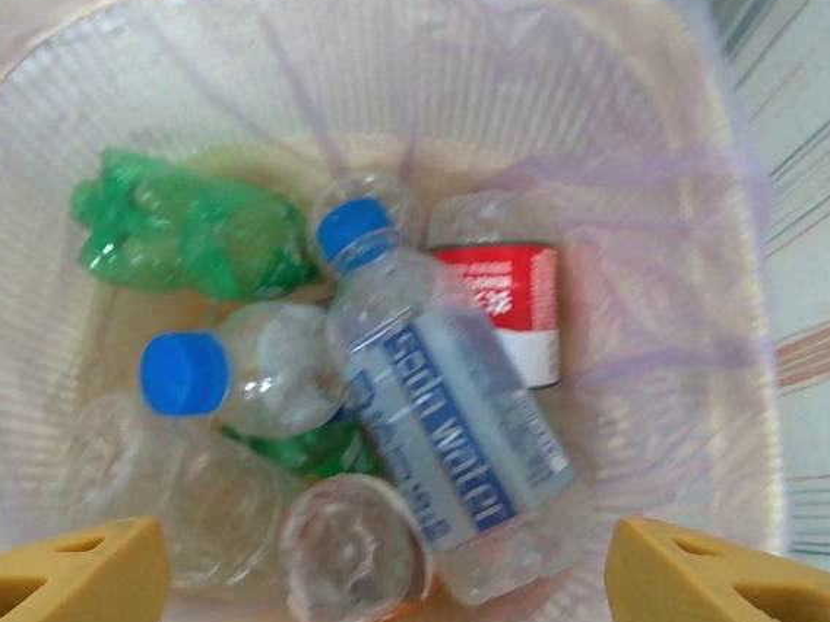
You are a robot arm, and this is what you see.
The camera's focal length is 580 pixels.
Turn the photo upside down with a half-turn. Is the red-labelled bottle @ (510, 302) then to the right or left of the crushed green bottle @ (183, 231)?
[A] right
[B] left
B
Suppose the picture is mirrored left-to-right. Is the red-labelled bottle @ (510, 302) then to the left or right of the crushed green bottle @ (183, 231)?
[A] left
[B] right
A
